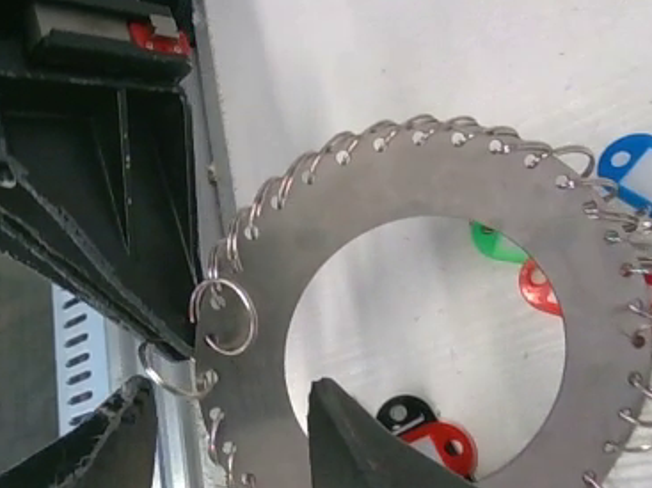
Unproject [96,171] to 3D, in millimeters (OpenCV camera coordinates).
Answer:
(-65, -21, 193)

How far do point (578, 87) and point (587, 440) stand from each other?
126 mm

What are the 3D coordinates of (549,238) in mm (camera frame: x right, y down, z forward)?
(64, -1, 209)

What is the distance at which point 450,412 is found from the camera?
0.822 feet

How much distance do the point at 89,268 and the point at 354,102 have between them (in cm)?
16.2

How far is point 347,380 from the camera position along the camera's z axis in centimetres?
27.2

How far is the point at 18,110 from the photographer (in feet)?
0.583

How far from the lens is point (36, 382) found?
1.180ft

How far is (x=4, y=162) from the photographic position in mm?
161

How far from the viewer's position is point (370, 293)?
0.279m

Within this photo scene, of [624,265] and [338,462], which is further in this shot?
[624,265]

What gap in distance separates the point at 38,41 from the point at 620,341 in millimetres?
182

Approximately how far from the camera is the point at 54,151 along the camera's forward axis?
18.5 cm

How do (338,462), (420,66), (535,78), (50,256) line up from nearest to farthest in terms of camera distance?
(338,462) → (50,256) → (535,78) → (420,66)

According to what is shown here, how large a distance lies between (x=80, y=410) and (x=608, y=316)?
25.0 cm

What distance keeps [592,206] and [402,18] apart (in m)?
0.141

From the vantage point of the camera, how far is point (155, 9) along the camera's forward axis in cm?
19.7

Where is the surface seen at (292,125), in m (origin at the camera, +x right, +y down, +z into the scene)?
(-0.016, -0.054, 0.323)

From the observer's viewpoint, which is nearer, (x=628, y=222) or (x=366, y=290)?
(x=628, y=222)

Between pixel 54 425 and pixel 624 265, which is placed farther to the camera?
pixel 54 425

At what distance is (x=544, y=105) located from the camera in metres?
0.270

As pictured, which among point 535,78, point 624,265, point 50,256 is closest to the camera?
point 50,256

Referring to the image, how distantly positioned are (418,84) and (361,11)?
5.1 centimetres
